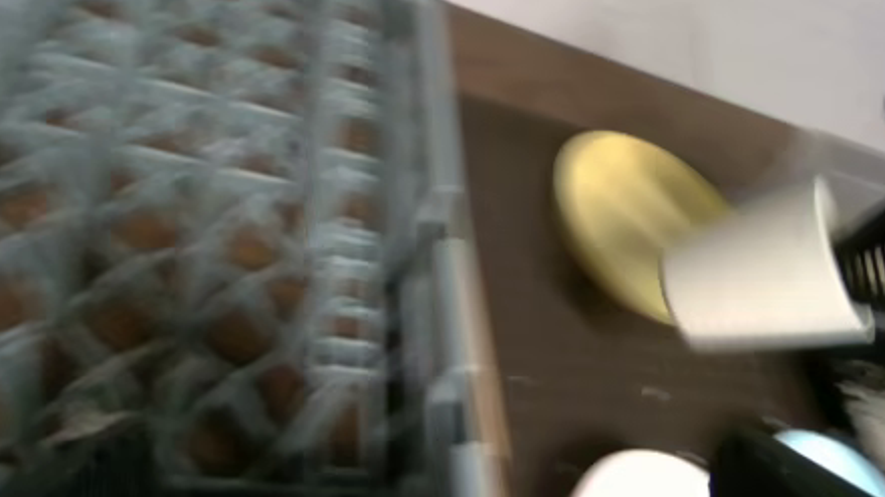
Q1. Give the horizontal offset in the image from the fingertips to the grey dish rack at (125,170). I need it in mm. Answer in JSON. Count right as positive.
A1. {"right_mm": -167}

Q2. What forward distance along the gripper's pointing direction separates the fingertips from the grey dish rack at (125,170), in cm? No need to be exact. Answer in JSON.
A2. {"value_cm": 25}

